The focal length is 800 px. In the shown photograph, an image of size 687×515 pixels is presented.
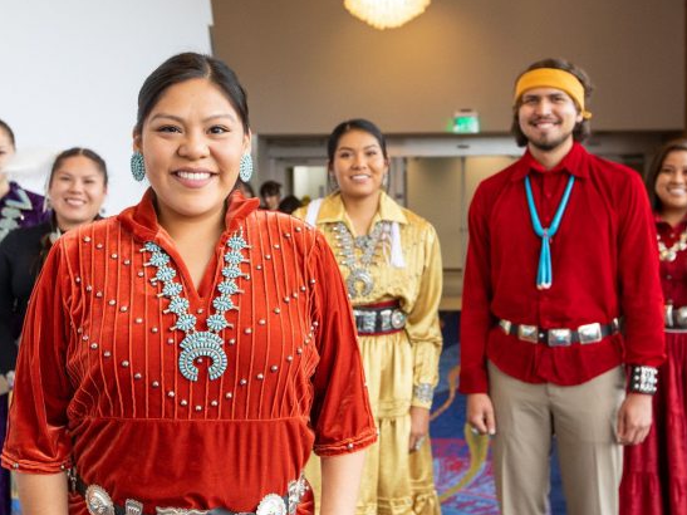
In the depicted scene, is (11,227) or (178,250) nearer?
(178,250)

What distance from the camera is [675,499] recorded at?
2968mm

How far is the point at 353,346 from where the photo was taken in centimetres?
137

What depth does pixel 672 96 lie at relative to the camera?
10827mm

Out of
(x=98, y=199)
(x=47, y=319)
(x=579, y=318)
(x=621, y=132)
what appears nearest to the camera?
(x=47, y=319)

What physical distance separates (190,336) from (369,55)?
10397 mm

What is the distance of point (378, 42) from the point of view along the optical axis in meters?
11.1

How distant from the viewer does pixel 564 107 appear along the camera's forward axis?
2.36m

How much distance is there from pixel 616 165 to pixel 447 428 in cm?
327

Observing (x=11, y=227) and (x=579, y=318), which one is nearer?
(x=579, y=318)

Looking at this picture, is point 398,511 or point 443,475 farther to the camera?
point 443,475

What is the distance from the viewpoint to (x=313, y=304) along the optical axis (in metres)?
1.32

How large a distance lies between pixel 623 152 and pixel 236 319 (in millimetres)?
11151

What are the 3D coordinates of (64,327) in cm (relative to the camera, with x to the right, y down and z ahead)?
(-43, 11, 126)

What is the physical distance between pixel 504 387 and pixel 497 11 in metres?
9.46

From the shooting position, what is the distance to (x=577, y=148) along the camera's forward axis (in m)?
2.41

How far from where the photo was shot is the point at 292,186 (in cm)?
1218

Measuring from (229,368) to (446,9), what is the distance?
10.6 meters

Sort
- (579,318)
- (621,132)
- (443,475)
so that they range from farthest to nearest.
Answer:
(621,132) > (443,475) > (579,318)

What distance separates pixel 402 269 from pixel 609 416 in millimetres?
797

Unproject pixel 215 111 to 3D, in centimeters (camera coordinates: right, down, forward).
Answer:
(-20, -23, 123)

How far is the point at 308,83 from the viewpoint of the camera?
11.3 meters

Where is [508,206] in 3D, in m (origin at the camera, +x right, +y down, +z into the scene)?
(0.51, -0.16, 2.46)
